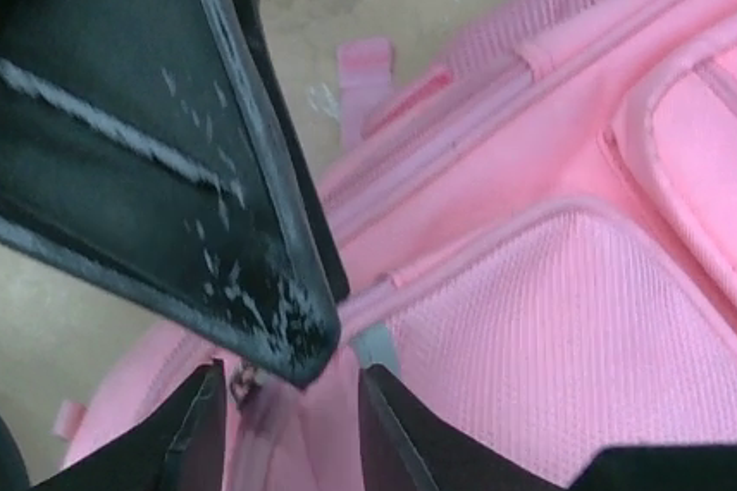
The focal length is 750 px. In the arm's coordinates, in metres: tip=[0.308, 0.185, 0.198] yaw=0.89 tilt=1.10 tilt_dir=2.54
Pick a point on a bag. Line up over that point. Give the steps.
Bag: at (674, 207)
Where the gripper would land: (292, 376)
Gap right in the image ≈ 0.097 m
Gap up in the image ≈ 0.049 m
Image right, in the arm's axes = (cos(yaw), sin(yaw)) = (cos(0.89), sin(0.89)) = (0.629, 0.777)
Image up, in the arm's axes = (-sin(yaw), cos(yaw)) = (-0.777, 0.629)
Move = gap right × image right + gap up × image up = 0.097 × (0.629, 0.777) + 0.049 × (-0.777, 0.629) = (0.023, 0.106) m
Target = tip + move = (0.308, 0.185) + (0.023, 0.106) = (0.331, 0.291) m
Distance to move = √(0.023² + 0.106²) = 0.108 m
Lined up before the move (within 0.02 m)? 0.108 ≥ 0.02, so no
